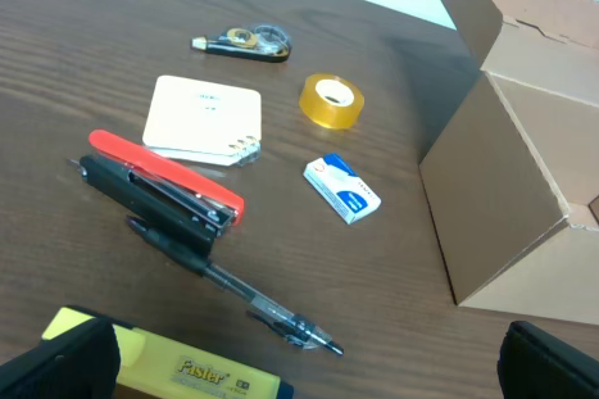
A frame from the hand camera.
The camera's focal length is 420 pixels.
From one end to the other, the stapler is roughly 9.6 cm.
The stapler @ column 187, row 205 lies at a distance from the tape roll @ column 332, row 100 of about 17.0 cm.
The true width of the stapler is 3.9 cm.
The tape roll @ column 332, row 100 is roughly 5.2 cm across.
